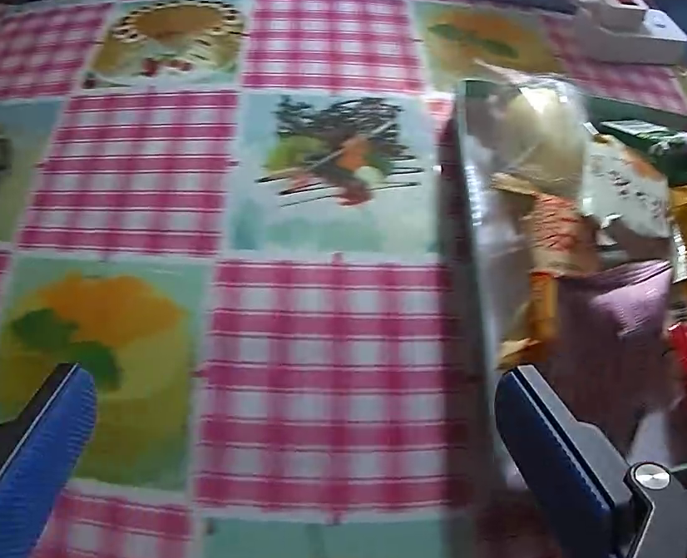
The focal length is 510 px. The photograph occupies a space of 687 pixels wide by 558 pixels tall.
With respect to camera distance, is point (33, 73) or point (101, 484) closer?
point (101, 484)

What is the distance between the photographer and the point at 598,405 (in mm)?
179

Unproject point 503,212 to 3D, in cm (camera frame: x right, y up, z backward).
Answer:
(9.1, 3.6, -27.9)

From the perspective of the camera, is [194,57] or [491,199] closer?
[491,199]

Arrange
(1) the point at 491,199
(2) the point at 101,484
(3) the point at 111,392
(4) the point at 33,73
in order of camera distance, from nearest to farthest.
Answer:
(2) the point at 101,484, (3) the point at 111,392, (1) the point at 491,199, (4) the point at 33,73

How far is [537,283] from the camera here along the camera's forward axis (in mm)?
219

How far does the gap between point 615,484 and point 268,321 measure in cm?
19.0

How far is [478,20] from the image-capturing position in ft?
1.218

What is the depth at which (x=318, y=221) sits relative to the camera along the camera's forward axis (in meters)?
0.272

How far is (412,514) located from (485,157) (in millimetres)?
202

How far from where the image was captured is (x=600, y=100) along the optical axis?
29.7 centimetres

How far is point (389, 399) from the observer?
0.231 meters

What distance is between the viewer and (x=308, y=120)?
30.5cm

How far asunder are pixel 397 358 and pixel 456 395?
1.31 inches

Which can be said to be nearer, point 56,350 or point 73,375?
point 73,375

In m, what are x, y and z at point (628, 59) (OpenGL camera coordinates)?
(0.254, 0.181, -0.365)

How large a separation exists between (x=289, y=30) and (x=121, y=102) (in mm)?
136

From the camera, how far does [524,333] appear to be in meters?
0.221

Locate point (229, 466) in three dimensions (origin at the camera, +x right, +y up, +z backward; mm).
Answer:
(-48, -84, -211)

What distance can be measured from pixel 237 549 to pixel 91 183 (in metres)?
0.217

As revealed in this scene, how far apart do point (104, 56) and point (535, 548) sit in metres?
0.413

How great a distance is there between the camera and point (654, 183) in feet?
0.780

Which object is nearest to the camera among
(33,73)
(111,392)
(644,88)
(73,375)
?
(73,375)
